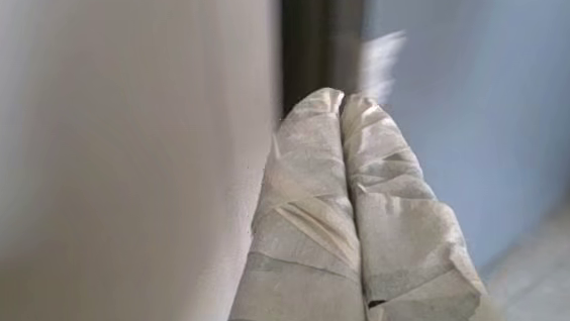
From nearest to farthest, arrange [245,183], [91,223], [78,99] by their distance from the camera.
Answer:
[78,99], [91,223], [245,183]

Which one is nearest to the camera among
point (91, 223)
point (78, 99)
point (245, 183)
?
point (78, 99)

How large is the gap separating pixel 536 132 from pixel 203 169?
531mm

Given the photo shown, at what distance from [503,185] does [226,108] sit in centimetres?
53.1

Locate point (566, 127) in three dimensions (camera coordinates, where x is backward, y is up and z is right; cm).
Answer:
(-103.3, 5.2, 43.3)

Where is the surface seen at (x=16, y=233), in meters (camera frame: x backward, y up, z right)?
(-0.558, -0.061, -0.227)

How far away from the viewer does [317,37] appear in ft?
2.064

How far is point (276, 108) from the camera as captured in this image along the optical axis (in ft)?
2.237

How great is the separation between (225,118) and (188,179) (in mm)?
73

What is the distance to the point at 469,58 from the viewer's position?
0.695 metres

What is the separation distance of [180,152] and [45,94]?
0.522ft

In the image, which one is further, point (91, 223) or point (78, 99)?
point (91, 223)

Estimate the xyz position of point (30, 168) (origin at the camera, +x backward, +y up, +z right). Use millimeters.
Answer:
(-526, -5, -203)

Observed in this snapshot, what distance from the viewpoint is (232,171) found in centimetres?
69.4

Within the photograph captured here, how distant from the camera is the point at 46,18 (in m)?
0.457

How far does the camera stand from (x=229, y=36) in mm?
577

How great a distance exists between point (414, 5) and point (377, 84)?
0.254 ft

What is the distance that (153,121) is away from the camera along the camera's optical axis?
1.903 ft

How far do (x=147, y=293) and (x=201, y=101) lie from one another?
0.246 meters

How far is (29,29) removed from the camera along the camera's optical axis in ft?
1.486

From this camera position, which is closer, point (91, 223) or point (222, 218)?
point (91, 223)

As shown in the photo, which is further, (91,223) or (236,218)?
(236,218)

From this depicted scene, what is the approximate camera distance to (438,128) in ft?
2.439
